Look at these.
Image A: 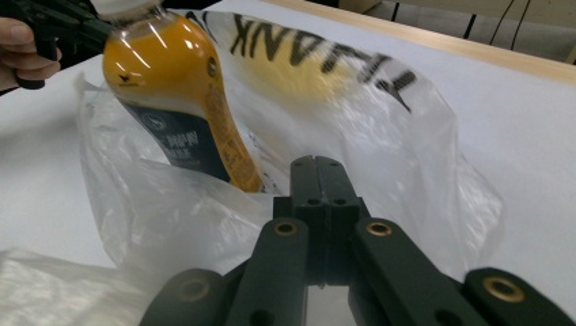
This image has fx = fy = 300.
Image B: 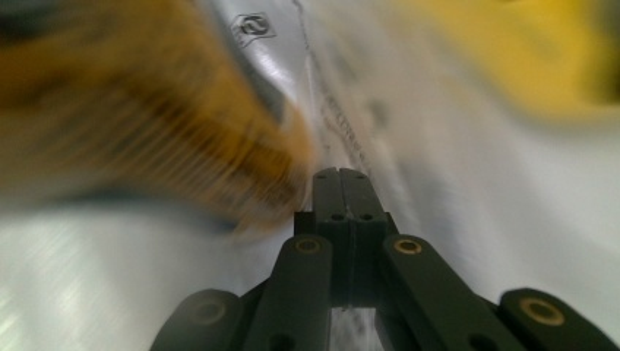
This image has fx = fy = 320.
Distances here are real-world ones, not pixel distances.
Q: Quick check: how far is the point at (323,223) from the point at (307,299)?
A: 25mm
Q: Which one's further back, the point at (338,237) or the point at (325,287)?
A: Probably the point at (338,237).
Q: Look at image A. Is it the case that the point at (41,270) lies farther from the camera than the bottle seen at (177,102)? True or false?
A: True
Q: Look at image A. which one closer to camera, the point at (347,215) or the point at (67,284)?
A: It's the point at (347,215).
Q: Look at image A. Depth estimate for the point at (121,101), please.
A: It's about 148mm away.
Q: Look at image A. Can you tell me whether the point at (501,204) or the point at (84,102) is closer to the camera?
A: I'd say the point at (501,204).
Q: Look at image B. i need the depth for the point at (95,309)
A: It's 125mm away.
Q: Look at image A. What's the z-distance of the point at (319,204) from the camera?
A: Roughly 80mm from the viewpoint.
